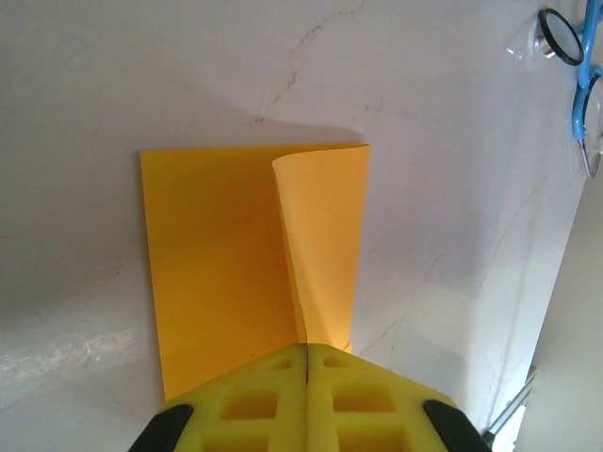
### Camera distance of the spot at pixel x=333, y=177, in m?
0.153

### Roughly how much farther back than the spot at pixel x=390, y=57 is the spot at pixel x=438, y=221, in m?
0.071

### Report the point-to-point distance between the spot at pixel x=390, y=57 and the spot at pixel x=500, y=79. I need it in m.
0.125

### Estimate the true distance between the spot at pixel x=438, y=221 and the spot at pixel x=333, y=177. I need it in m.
0.108

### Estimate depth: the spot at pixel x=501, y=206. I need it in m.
0.303

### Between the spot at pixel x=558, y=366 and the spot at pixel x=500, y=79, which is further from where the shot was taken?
spot at pixel x=558, y=366

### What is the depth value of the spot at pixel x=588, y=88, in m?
0.370

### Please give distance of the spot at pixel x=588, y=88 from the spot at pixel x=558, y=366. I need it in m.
0.462

